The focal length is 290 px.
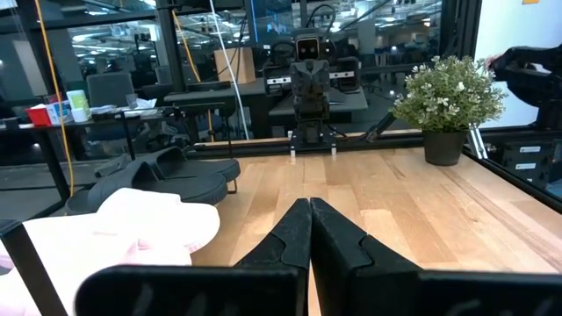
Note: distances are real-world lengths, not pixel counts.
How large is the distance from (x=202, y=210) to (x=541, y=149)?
0.836 metres

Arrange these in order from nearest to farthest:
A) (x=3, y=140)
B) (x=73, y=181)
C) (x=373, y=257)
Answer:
(x=373, y=257) → (x=73, y=181) → (x=3, y=140)

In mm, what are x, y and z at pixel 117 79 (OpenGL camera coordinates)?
(-1476, 726, -2504)

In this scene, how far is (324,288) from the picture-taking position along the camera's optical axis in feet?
0.261

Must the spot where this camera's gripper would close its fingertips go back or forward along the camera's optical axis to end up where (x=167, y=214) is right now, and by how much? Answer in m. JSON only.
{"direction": "forward", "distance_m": 0.211}

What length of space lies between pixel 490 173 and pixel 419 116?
181 millimetres

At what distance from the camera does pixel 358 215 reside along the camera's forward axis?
456 mm

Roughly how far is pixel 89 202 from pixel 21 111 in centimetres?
274.9

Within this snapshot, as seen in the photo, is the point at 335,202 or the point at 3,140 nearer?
the point at 335,202

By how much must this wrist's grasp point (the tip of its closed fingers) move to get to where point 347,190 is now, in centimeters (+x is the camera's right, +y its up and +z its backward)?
(11.2, -3.6, -43.6)

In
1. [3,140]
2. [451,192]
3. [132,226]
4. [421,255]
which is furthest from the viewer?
[3,140]

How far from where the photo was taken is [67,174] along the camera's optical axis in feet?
10.023

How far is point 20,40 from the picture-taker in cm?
300.5

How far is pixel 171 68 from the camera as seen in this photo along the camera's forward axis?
3.836 feet

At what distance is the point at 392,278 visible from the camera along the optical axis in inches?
1.62

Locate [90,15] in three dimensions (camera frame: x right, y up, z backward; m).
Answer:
(-2.213, 1.677, -3.231)

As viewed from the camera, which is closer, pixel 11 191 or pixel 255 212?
pixel 255 212

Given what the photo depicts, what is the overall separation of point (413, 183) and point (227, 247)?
0.368 meters

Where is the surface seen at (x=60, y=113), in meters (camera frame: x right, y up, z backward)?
(-1.726, 0.368, -2.174)

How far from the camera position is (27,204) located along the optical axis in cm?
282.4

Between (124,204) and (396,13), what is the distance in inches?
103.11

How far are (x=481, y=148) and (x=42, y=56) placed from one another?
404.6 cm

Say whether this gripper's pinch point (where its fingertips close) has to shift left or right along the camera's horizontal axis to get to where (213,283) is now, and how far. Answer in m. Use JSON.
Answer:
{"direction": "left", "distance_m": 0.018}

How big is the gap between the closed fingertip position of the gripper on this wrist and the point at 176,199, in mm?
291

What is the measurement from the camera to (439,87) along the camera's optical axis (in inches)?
21.18

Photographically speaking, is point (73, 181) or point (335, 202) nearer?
point (335, 202)

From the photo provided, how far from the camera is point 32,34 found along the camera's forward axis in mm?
2994
